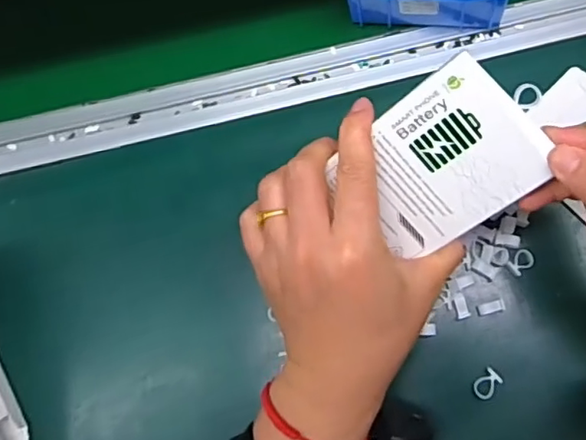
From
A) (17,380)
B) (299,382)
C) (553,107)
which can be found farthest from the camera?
(17,380)

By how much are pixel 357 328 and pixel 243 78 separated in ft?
0.823

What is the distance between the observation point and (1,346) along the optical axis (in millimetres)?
442

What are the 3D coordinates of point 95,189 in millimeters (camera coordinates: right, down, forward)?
(-133, -26, 447)

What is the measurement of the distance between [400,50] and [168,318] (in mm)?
257

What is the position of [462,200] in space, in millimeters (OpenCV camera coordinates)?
(89, -10, 289)

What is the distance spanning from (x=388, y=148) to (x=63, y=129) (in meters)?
0.292

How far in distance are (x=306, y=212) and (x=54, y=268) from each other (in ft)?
0.767

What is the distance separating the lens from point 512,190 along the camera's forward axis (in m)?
0.275

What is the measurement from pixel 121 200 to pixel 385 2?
239 millimetres

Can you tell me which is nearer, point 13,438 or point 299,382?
point 299,382

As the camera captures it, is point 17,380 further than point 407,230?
Yes

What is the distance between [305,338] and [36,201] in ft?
0.845

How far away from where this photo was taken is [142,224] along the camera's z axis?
0.439 metres

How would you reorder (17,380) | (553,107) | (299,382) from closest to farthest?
(299,382) → (553,107) → (17,380)

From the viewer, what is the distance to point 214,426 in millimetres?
410

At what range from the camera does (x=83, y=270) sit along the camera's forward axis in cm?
44.5

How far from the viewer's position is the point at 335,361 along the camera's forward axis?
0.937 ft

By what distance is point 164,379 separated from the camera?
42.1cm

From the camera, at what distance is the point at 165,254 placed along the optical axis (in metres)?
0.435

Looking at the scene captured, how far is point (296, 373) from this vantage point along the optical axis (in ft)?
0.997

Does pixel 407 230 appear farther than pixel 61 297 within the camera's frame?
No

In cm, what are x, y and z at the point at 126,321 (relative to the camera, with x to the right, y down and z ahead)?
(-10.4, 6.3, 43.1)
